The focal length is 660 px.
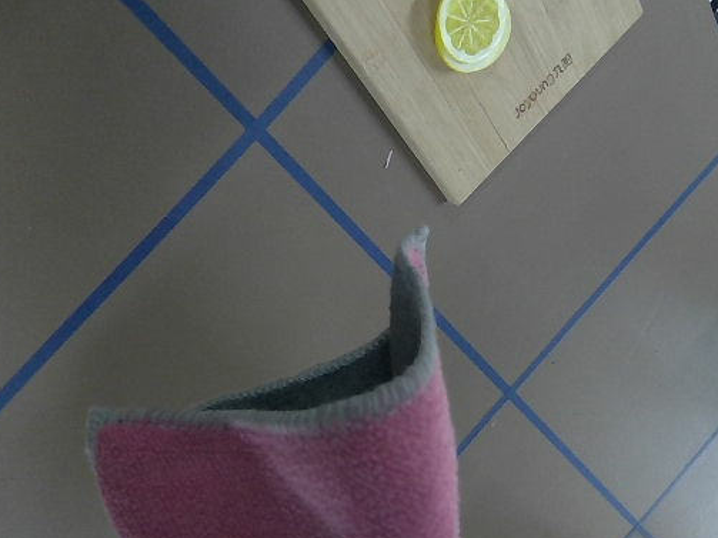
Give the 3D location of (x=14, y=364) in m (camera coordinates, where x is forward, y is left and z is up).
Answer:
(0.450, 0.231, -0.064)

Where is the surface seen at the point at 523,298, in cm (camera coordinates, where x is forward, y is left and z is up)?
(65.3, -16.3, -3.0)

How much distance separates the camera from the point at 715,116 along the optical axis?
27.31 inches

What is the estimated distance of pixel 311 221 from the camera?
1.701 ft

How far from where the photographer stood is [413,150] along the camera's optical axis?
534mm

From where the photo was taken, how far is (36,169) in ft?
1.374

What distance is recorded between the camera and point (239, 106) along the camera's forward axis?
0.463 metres

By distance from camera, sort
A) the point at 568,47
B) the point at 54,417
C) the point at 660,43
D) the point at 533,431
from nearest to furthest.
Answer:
the point at 54,417, the point at 568,47, the point at 660,43, the point at 533,431

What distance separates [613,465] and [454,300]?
38.8 centimetres

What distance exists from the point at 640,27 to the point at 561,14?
10.9 cm

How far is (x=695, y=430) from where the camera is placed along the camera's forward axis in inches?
35.25

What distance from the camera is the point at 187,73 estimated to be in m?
0.441

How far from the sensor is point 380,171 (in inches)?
20.93

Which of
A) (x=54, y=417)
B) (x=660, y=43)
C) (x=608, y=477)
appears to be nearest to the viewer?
(x=54, y=417)

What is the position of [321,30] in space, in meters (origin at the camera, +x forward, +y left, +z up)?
(0.473, 0.026, 0.166)

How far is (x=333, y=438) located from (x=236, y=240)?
36.3 cm

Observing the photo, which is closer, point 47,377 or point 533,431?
point 47,377

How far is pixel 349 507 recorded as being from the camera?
153 millimetres

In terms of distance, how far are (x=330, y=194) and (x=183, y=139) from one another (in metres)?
0.119

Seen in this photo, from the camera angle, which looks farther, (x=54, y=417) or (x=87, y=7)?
(x=54, y=417)

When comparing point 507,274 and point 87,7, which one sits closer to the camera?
point 87,7

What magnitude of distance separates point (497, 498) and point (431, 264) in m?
0.321

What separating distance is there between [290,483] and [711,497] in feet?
3.427
